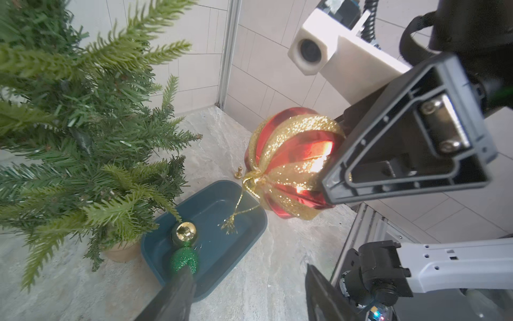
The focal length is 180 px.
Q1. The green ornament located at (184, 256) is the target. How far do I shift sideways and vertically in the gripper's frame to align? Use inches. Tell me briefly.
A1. You'd move 4.7 in to the left and 7.7 in down.

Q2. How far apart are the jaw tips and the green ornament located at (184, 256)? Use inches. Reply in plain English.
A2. Straight-line range from the fingertips to the green ornament located at (184, 256): 11.0 in.

